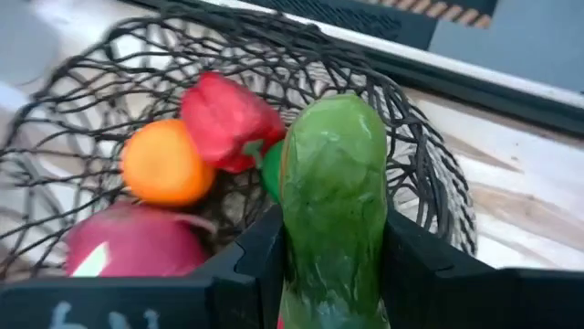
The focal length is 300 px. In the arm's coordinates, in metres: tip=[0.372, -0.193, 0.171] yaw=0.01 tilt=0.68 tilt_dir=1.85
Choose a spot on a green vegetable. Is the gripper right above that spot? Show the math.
Green vegetable: at (333, 156)
Going straight down, the gripper lands at: (322, 216)
Error right in the image ≈ 0.007 m
Error up in the image ≈ 0.011 m
Image right, in the arm's axes = (cos(yaw), sin(yaw)) = (cos(0.01), sin(0.01)) = (1.000, 0.010)
Image up, in the arm's axes = (-sin(yaw), cos(yaw)) = (-0.010, 1.000)
Move = error right × image right + error up × image up = 0.007 × (1.000, 0.010) + 0.011 × (-0.010, 1.000) = (0.007, 0.011) m
New position = tip + move = (0.372, -0.193) + (0.007, 0.011) = (0.379, -0.182) m
Distance to move = √(0.007² + 0.011²) = 0.013 m
Lined up (within 0.02 m)? 0.013 < 0.02, so yes
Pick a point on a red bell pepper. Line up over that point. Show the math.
Red bell pepper: at (234, 123)
Going straight down, the gripper lands at: (322, 216)
Error right in the image ≈ -0.077 m
Error up in the image ≈ 0.083 m
Image right, in the arm's axes = (cos(yaw), sin(yaw)) = (cos(0.01), sin(0.01)) = (1.000, 0.010)
Image up, in the arm's axes = (-sin(yaw), cos(yaw)) = (-0.010, 1.000)
Move = error right × image right + error up × image up = -0.077 × (1.000, 0.010) + 0.083 × (-0.010, 1.000) = (-0.078, 0.082) m
New position = tip + move = (0.372, -0.193) + (-0.078, 0.082) = (0.294, -0.111) m
Distance to move = √((-0.078)² + 0.082²) = 0.113 m
Lined up to begin with (within 0.02 m)? 0.113 ≥ 0.02, so no
